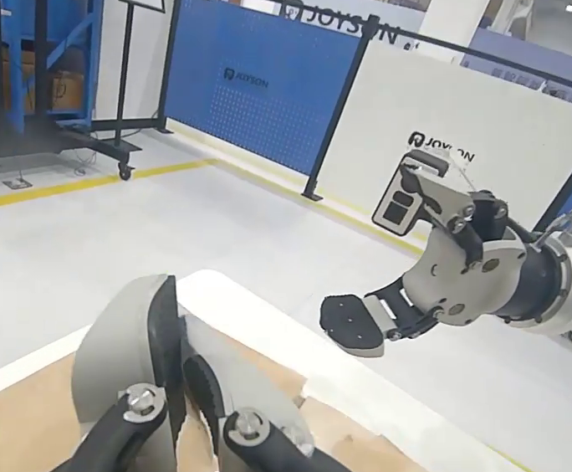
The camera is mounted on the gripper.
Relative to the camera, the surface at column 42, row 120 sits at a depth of 2.3 m.
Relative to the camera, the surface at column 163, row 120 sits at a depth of 3.7 m.
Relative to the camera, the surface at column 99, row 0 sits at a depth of 2.6 m.
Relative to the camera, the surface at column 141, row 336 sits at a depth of 0.1 m.
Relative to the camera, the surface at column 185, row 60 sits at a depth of 3.4 m.
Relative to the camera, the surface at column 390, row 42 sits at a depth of 2.9 m.
